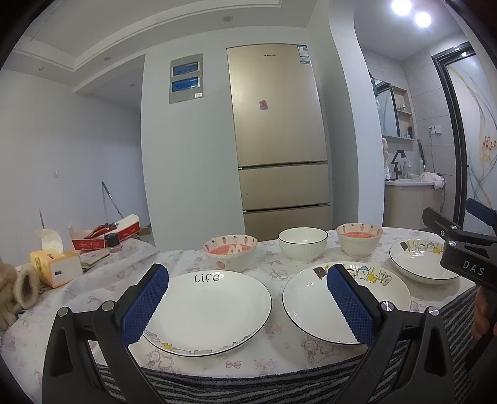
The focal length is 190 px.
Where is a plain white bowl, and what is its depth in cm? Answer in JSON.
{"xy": [303, 244], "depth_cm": 37.4}
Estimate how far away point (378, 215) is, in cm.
116.5
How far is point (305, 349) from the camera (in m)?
0.18
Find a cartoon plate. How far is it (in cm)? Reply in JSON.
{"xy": [310, 304], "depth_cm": 26.4}
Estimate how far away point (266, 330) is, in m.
0.23
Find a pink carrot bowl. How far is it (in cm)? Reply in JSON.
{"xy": [231, 254], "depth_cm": 36.5}
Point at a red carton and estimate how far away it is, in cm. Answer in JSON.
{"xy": [105, 236], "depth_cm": 38.2}
